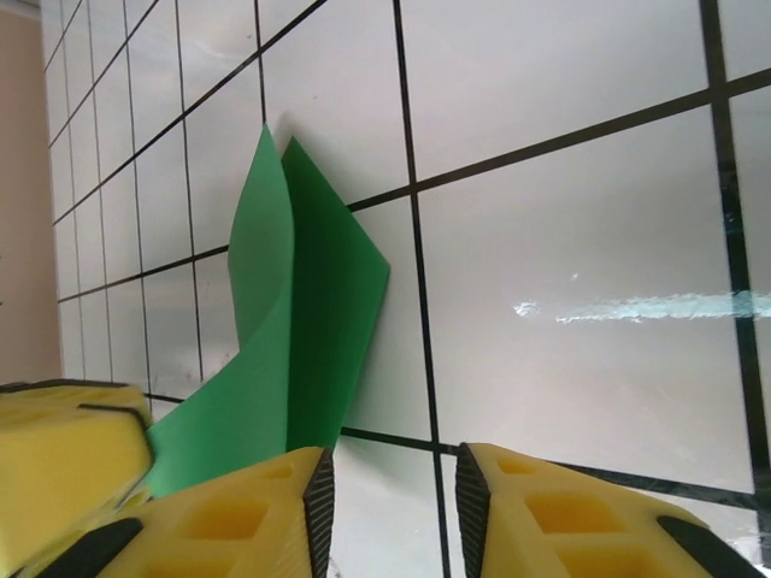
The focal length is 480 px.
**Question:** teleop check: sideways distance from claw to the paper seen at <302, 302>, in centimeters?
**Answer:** Left 4 centimeters

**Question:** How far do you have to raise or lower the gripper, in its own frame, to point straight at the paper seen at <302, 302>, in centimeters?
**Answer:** Down 4 centimeters

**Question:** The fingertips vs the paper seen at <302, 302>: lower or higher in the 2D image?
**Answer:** Lower

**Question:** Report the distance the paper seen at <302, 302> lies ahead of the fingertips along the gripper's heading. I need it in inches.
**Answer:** 6 inches

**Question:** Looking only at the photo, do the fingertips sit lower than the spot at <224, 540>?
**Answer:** No

